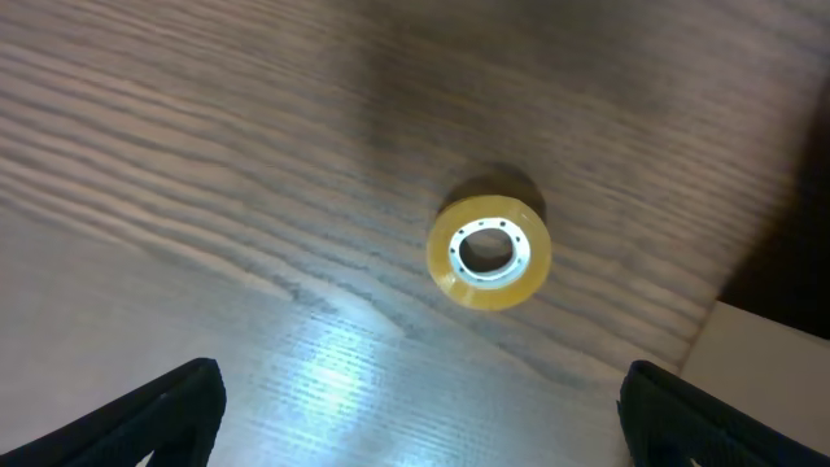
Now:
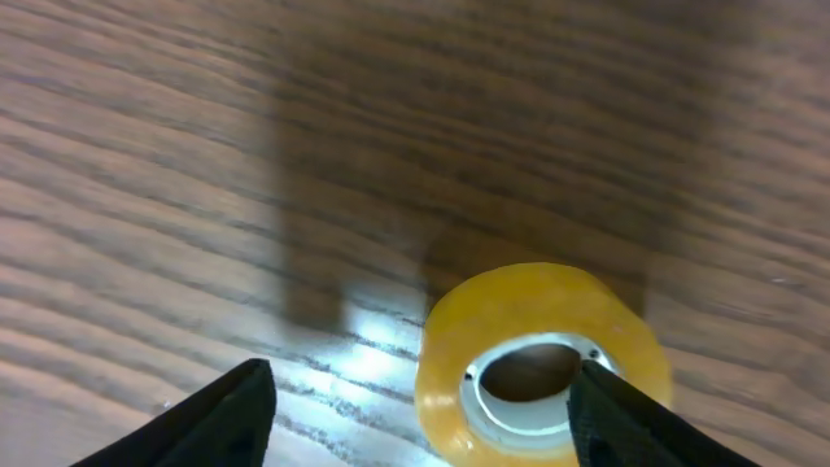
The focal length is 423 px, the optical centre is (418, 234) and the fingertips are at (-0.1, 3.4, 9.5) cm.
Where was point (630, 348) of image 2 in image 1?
[530, 226]
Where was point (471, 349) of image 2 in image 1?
[455, 226]
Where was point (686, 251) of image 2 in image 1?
[565, 191]
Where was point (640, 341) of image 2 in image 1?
[535, 224]
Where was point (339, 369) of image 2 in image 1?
[383, 254]
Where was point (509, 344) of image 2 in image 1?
[474, 225]
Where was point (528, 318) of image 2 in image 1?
[481, 210]
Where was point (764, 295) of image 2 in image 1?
[605, 215]
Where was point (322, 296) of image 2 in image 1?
[377, 211]
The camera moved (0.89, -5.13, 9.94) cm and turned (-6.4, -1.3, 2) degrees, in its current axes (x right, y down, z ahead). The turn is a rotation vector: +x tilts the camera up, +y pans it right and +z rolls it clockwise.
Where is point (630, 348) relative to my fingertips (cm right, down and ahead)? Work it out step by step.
Same point in image 1: (530, 226)
Lens distortion: small
With the camera's turn undone = (530, 226) rotated by (6.4, 1.3, -2) degrees = (540, 174)
Parallax in y = 174 - 348 = -174 px
Pixels from centre = 174 - 234 = -60 px
Depth = (focal length * move down - pixels from centre * move ahead) / parallax = (423 * (-5.13) - (-60) * 9.94) / (-174) = (-2169.99 - (-596.4)) / (-174) = -1573.59 / (-174) = 9.0 cm
Right of the camera = (x - centre x) * depth / focal length = (630 - 418) * 9.0 / 423 = 4.5 cm
Down from the camera = (y - centre y) * depth / focal length = (348 - 234) * 9.0 / 423 = 2.4 cm
From the fingertips = (right, down, depth) - fingertips = (4.5, 2.4, 9.0) - (-0.1, 3.4, 9.5) = (4.6, -1.0, -0.5) cm
Would closing now pinch that exact spot? maybe
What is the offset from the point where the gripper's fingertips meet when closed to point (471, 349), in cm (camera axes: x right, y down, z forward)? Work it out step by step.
Same point in image 1: (455, 226)
Lens distortion: small
With the camera's turn undone = (455, 226) rotated by (6.4, 1.3, -2) degrees = (464, 177)
Parallax in y = 177 - 349 = -172 px
Pixels from centre = 177 - 234 = -57 px
Depth = (focal length * move down - pixels from centre * move ahead) / parallax = (423 * (-5.13) - (-57) * 9.94) / (-172) = (-2169.99 - (-566.58)) / (-172) = -1603.41 / (-172) = 9.3 cm
Right of the camera = (x - centre x) * depth / focal length = (471 - 418) * 9.3 / 423 = 1.2 cm
Down from the camera = (y - centre y) * depth / focal length = (349 - 234) * 9.3 / 423 = 2.5 cm
From the fingertips = (right, down, depth) - fingertips = (1.2, 2.5, 9.3) - (-0.1, 3.4, 9.5) = (1.3, -0.9, -0.2) cm
Would closing now pinch that exact spot? yes
